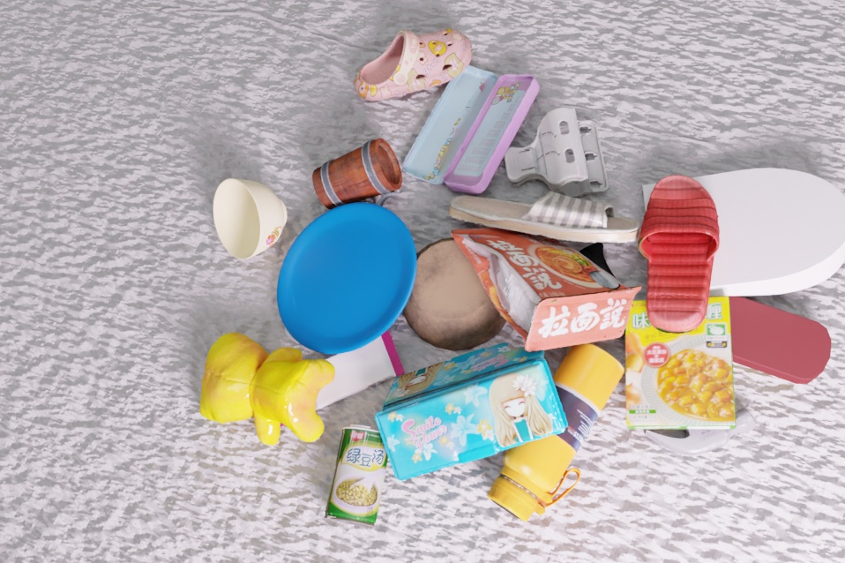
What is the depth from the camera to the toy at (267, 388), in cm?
108.2
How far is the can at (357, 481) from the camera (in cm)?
104.6
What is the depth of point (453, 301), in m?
1.089
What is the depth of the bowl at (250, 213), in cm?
119.6
